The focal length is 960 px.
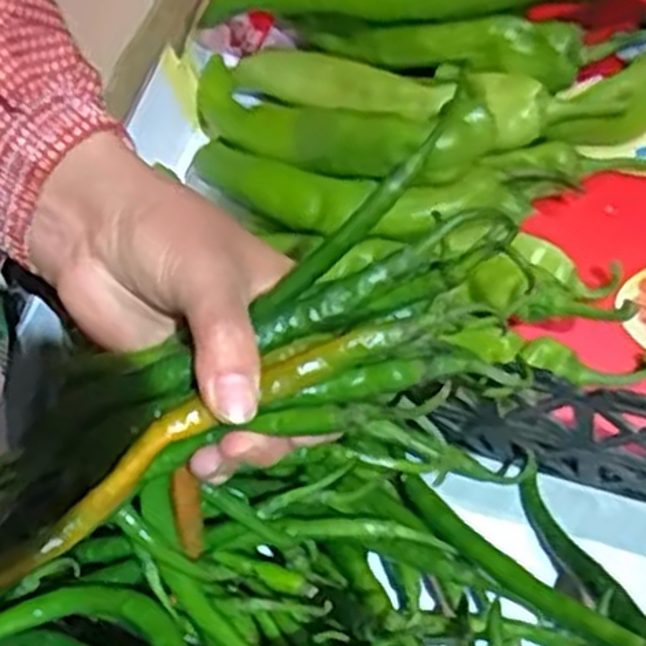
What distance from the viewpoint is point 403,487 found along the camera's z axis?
46.3 cm

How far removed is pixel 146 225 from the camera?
34.0 cm

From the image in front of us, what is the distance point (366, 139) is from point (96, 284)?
216mm

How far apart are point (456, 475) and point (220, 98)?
29.9 centimetres

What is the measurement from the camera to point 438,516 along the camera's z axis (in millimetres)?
450

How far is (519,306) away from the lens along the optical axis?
1.568 ft

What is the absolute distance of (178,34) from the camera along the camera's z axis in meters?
0.613

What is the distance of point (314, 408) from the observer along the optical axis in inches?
12.42

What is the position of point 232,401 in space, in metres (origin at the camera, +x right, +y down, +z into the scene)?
(-0.029, 0.026, 0.306)

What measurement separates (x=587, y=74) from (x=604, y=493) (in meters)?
0.256

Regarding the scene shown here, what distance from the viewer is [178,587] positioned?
0.365 metres

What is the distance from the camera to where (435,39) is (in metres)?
0.559

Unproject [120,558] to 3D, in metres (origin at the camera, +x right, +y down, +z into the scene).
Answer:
(-0.093, 0.108, 0.423)

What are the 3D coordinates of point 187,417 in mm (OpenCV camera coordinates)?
(-46, 32, 316)

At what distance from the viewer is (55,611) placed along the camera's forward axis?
0.404 m
